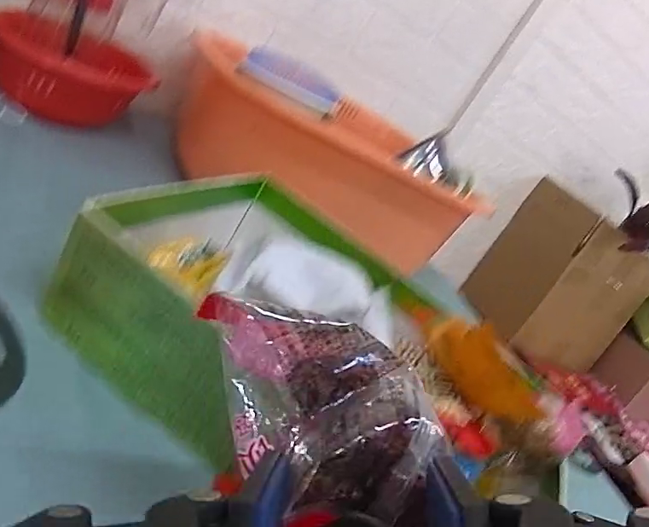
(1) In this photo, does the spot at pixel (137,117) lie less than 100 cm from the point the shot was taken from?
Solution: yes
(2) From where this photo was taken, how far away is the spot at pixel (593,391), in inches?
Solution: about 39.2 in
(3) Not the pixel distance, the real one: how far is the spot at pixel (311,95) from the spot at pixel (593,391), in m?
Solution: about 0.724 m
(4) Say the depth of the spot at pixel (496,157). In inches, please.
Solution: about 36.5 in
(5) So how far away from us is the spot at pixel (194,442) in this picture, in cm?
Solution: about 28.6 cm
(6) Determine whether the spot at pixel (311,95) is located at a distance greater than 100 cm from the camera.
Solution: no
